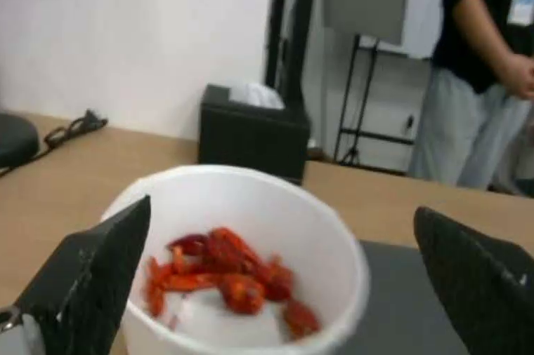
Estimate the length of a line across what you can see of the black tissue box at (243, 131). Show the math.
Real span ≈ 18.9 cm
Endpoints: (200, 123), (307, 145)
Apparent span = √((307 - 200)² + (145 - 123)²) = 109 px
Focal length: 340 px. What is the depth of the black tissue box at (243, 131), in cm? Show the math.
Depth = focal length · real span / apparent span = 340 · 18.9 / 109 = 59.0 cm
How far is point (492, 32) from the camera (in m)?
1.156
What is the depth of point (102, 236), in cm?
9.7
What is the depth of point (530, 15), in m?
1.168
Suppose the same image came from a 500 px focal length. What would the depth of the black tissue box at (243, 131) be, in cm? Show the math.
Depth = focal length · real span / apparent span = 500 · 18.9 / 109 = 86.7 cm
